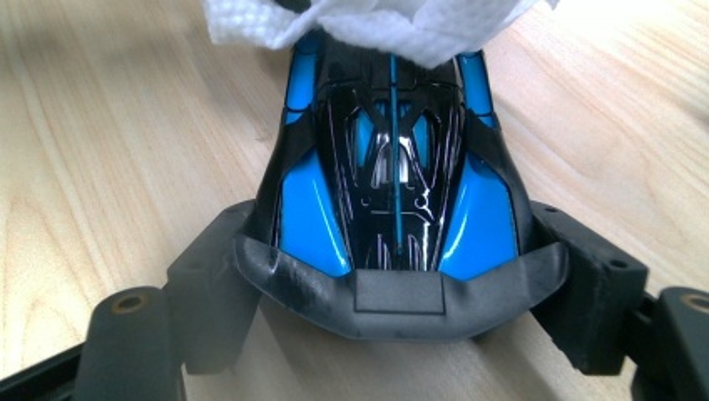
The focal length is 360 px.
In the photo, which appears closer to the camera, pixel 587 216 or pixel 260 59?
pixel 587 216

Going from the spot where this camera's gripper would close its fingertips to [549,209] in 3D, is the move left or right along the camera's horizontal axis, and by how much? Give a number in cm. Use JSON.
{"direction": "right", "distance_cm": 3.6}

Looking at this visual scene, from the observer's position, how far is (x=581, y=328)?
6.5cm

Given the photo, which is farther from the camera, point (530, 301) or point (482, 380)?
point (482, 380)

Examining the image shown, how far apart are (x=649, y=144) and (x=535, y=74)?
48 millimetres

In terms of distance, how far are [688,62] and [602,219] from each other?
3.69 inches

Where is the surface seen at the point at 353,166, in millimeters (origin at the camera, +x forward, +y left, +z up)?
(80, 0, 7)

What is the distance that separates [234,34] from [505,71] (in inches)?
4.16

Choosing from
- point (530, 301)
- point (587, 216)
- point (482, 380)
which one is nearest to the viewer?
point (530, 301)

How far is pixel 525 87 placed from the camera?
5.63 inches

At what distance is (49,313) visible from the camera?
10.1cm

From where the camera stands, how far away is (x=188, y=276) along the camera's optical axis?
0.203 feet

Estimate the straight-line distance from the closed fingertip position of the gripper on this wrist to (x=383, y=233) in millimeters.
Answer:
39

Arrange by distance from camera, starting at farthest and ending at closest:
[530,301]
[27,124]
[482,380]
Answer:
[27,124]
[482,380]
[530,301]

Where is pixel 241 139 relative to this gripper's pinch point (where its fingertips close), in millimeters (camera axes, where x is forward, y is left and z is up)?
(19, 49, 28)

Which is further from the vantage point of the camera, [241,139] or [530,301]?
[241,139]

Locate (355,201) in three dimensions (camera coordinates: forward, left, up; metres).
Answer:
(0.076, 0.000, 0.000)

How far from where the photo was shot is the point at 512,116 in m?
0.14

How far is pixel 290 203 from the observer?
0.243 feet

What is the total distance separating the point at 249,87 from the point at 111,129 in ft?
0.17

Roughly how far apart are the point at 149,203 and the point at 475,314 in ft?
0.35

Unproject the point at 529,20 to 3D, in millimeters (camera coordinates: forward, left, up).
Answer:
(165, -80, 82)

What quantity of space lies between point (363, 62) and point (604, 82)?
106mm

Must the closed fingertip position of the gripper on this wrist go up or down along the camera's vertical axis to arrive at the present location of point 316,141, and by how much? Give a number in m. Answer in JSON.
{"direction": "up", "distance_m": 0.020}

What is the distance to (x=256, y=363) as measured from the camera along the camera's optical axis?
0.09m

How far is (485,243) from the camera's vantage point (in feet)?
0.23

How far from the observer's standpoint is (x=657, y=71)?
0.482 ft
